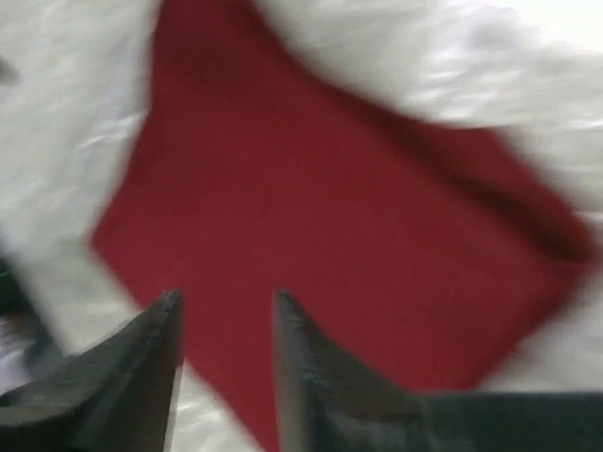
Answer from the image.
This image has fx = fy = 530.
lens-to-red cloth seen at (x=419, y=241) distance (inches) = 9.1
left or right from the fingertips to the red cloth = right
